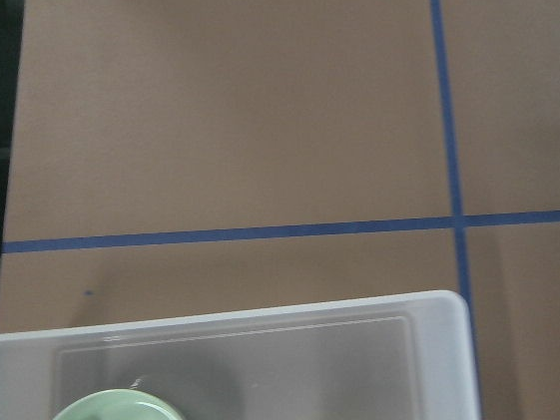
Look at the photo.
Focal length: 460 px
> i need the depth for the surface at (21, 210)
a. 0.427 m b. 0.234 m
a
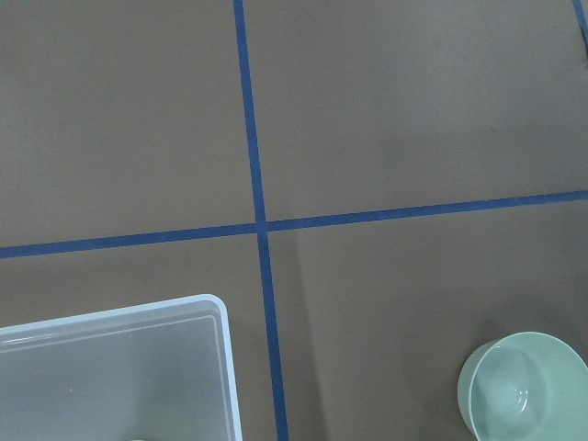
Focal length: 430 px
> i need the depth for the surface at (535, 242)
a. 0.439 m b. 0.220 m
a
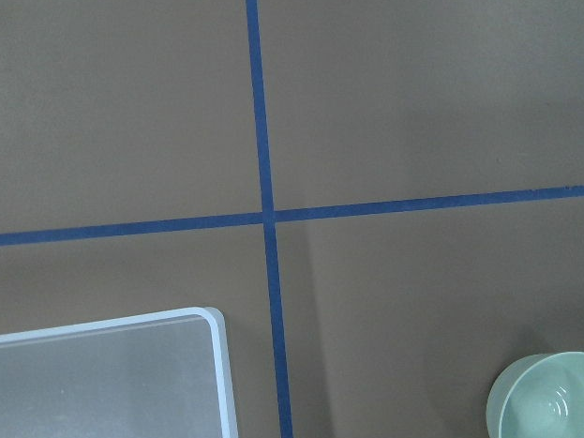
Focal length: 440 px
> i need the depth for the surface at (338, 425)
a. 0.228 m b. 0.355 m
b
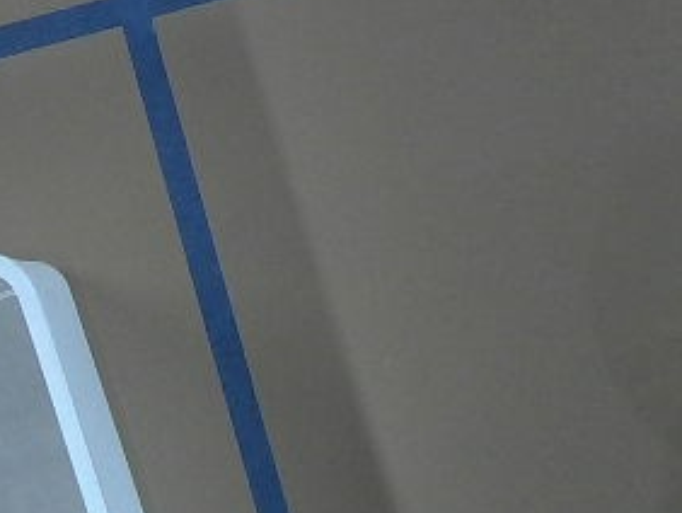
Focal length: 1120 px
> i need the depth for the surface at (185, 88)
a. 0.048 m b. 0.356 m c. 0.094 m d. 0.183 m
b
